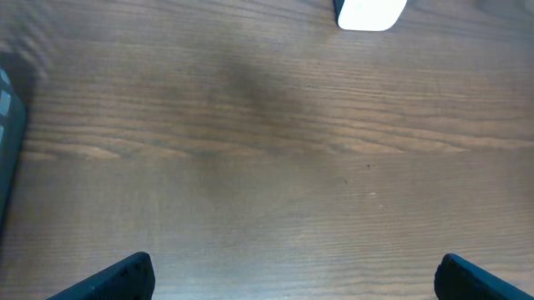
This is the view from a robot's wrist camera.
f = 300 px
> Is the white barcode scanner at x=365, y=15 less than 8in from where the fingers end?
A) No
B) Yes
A)
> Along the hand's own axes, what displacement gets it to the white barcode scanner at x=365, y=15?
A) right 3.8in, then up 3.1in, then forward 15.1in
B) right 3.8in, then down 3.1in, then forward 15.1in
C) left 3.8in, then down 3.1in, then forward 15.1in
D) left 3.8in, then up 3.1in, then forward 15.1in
A)
